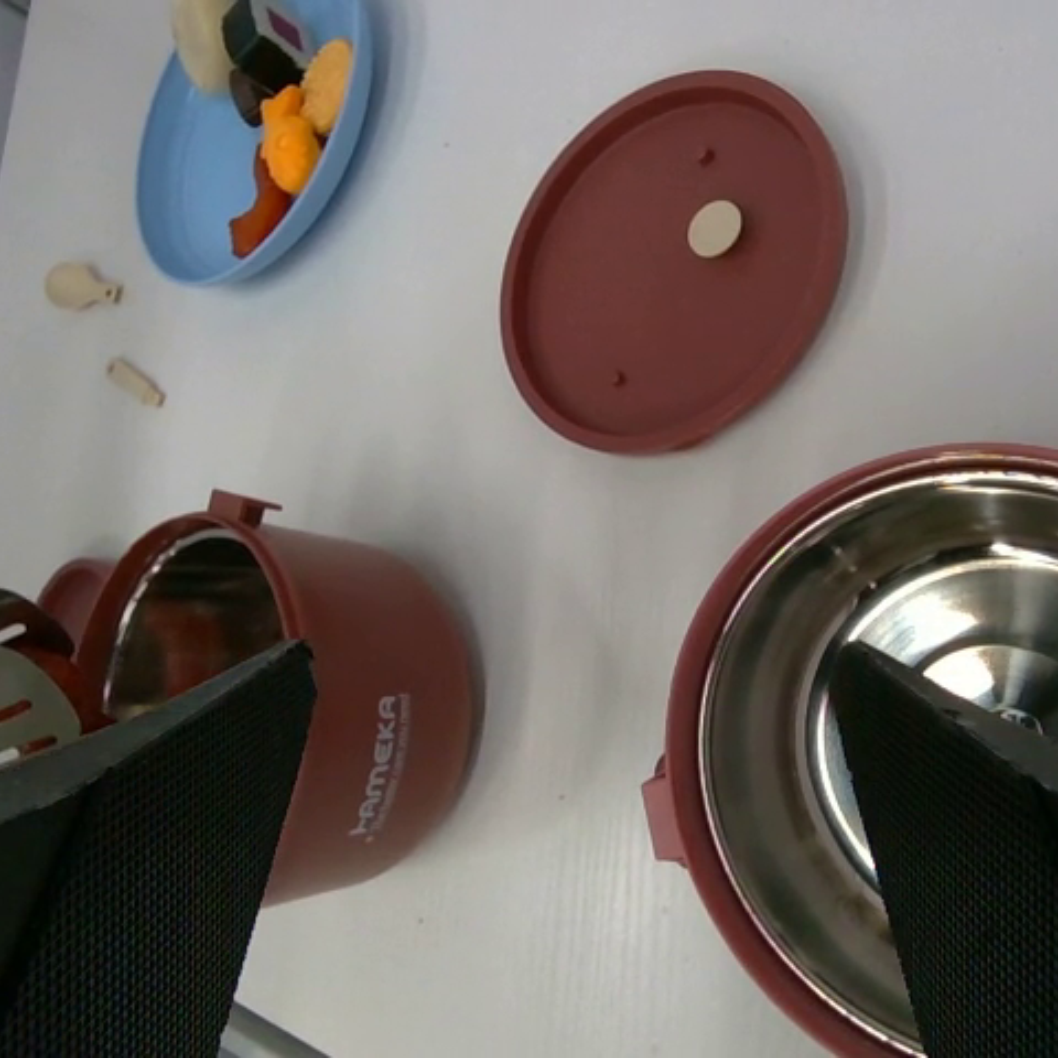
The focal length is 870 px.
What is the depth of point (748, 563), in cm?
22.6
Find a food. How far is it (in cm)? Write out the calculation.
Position in the image: (329, 76)
Opposite edges: (313, 128), (336, 41)
Apparent size = √((336 − 313)² + (128 − 41)²) = 90 px
True size ≈ 4.7 cm
Depth = focal length × true size ÷ apparent size = 870 × 4.7 ÷ 90 = 45.4 cm
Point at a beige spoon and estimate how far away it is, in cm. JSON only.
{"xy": [73, 285], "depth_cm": 58.5}
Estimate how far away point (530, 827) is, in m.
0.328
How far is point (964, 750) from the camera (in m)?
0.100
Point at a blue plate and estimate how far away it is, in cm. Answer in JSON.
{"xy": [197, 148], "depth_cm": 52.6}
